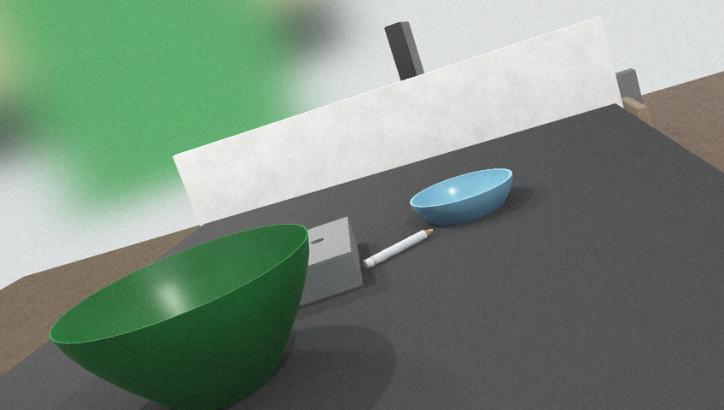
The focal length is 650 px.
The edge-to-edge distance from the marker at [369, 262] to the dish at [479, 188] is 1.6 cm.
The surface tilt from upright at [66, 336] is 18°.
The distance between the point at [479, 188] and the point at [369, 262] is 23.2 cm.
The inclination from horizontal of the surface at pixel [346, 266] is 90°.
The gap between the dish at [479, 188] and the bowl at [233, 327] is 24.1 cm.
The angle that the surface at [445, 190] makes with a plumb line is 25°.
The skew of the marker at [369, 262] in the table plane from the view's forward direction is 62°.
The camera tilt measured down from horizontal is 12°.
